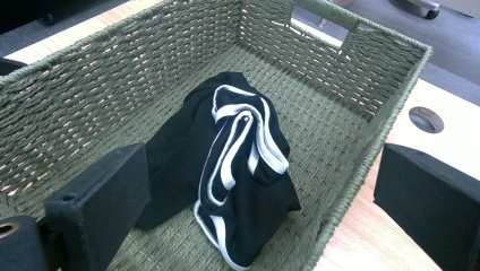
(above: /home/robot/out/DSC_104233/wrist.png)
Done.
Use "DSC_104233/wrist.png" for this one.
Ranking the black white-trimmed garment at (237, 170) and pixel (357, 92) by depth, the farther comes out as pixel (357, 92).
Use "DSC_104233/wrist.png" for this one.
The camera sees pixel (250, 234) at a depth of 217mm.
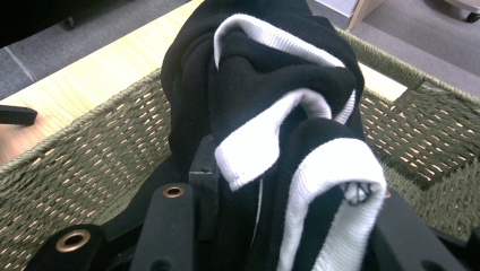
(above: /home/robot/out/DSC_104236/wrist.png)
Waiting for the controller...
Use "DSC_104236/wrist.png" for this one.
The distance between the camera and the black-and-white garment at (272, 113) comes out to 74mm.
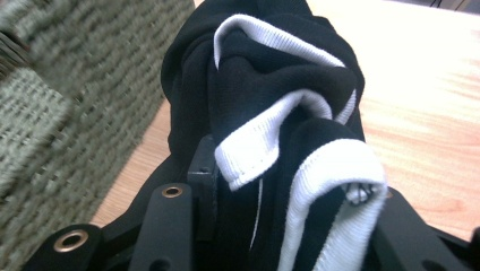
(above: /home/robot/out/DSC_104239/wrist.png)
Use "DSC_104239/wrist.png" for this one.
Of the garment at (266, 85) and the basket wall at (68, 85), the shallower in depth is the garment.
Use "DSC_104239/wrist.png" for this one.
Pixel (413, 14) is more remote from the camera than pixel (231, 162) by 206mm.
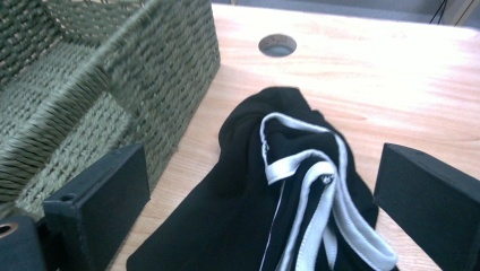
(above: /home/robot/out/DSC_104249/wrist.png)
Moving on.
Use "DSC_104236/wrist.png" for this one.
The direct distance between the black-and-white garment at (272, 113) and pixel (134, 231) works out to 51mm.
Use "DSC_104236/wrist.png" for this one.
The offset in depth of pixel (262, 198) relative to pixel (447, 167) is -181mm.
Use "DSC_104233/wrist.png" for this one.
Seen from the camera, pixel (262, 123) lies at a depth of 248mm.
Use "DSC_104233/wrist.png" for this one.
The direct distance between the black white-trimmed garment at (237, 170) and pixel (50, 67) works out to 185mm.
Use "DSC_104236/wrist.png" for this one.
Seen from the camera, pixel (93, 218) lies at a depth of 252mm.
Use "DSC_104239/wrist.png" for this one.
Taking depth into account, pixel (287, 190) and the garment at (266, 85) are 31mm apart.
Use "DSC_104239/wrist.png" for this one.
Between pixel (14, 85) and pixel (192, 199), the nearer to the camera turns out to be pixel (192, 199).
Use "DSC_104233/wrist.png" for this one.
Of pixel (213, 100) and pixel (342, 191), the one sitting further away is pixel (213, 100).
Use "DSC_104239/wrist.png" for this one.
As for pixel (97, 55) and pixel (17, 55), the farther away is pixel (97, 55).
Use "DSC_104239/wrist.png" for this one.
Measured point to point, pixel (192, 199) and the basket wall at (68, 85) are 109mm apart.
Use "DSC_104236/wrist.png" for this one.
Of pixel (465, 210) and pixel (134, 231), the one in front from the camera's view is pixel (134, 231).
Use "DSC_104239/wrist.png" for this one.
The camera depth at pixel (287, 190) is 68mm.
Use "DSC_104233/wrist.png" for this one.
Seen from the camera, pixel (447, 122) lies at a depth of 354mm.
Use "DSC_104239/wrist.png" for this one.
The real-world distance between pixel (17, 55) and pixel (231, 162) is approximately 107mm.
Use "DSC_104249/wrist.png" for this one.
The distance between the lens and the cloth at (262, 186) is 158mm.
